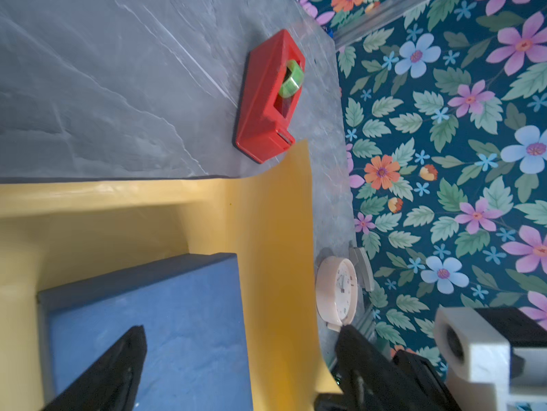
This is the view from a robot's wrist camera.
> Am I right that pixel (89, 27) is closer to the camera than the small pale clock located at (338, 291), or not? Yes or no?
Yes
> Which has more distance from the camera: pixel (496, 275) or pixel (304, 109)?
Pixel (496, 275)
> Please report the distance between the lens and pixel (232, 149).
0.31 meters
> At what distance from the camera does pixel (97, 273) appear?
0.17 meters
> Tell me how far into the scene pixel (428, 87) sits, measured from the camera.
0.60 meters
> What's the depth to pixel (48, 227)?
0.15 meters
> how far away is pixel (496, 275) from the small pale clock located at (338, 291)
0.38 meters
